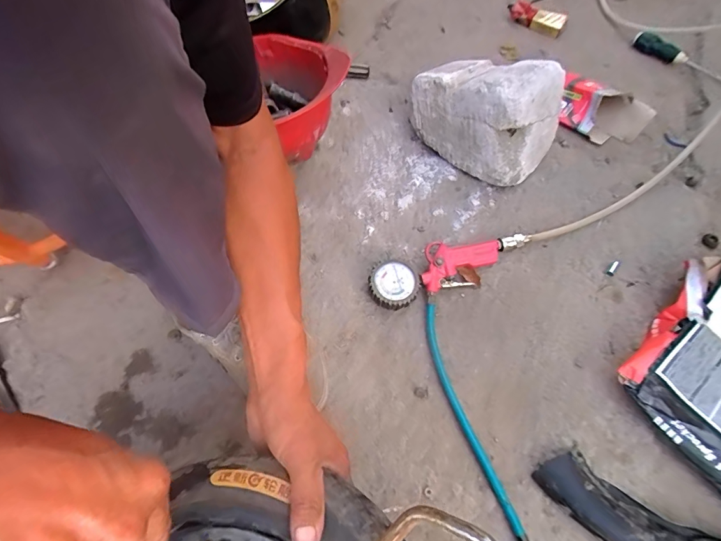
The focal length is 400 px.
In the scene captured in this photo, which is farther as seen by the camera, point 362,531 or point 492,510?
point 492,510

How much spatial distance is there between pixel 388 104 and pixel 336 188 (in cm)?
21.9

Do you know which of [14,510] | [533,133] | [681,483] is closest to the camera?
[14,510]

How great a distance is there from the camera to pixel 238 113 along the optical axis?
1.123 feet

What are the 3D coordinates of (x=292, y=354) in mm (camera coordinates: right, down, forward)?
(-63, 77, 368)

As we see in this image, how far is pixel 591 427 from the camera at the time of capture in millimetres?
495

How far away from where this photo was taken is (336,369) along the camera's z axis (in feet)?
1.77

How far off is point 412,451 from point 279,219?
0.32 m

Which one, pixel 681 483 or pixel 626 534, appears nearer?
pixel 626 534

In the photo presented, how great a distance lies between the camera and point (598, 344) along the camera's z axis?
540 mm

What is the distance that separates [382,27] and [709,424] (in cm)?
87.9

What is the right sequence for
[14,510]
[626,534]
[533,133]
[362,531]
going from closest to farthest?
[14,510], [362,531], [626,534], [533,133]

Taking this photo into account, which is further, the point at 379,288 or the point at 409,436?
the point at 379,288

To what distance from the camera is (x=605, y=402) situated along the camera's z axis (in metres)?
0.51

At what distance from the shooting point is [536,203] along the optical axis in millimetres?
635

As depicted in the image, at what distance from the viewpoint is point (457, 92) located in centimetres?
60.2

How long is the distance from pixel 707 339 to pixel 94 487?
63.4 centimetres

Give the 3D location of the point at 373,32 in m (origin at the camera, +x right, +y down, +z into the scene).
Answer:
(0.028, -0.510, 0.855)

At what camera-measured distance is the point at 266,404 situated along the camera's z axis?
0.35m

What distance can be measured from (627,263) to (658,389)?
7.82 inches

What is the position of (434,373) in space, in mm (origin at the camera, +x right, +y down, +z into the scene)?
(98, 137, 531)

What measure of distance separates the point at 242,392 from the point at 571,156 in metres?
0.65

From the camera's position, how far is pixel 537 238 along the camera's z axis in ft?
2.00
